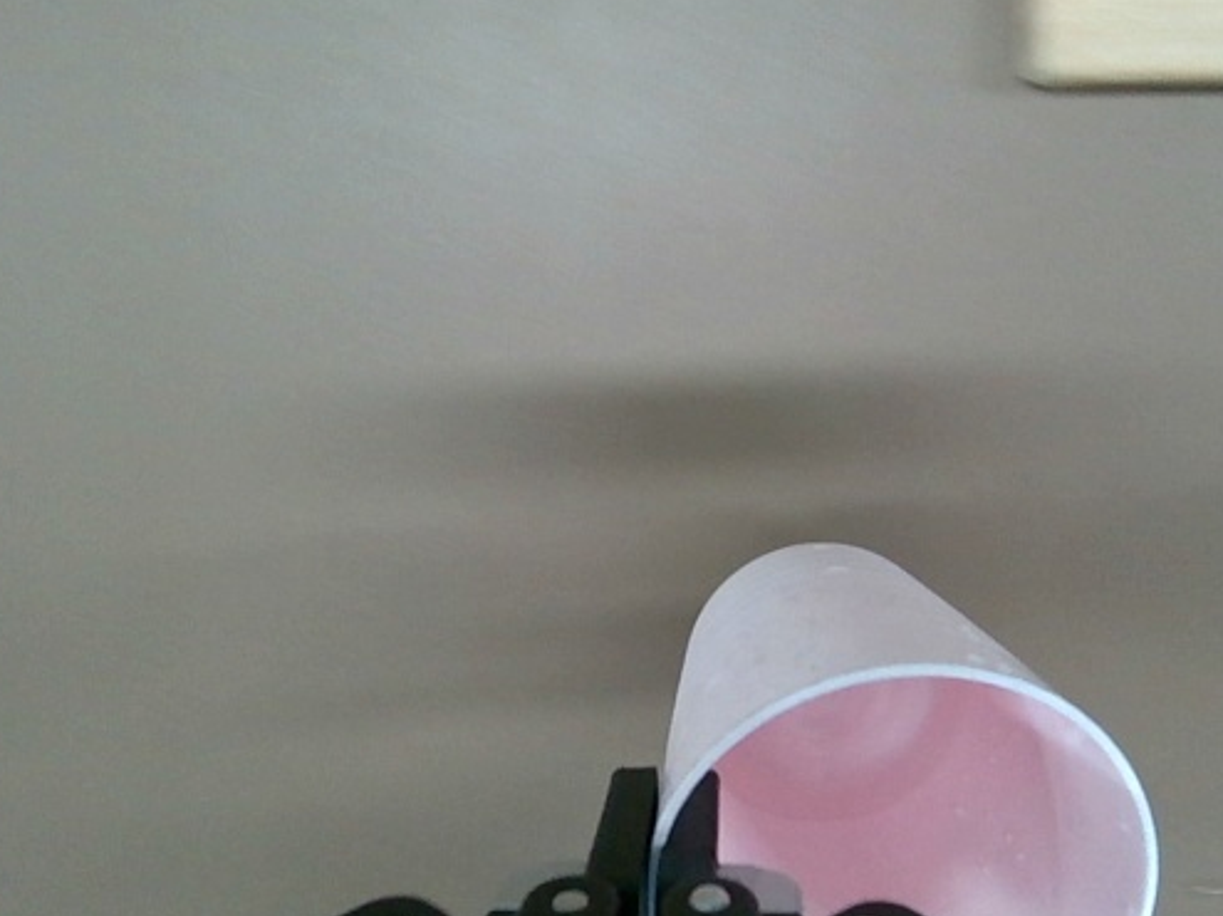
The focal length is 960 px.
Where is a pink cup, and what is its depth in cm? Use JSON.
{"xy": [894, 758], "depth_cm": 22.2}
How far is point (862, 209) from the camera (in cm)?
30.0
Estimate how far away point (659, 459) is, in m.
0.315
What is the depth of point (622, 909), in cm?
11.9
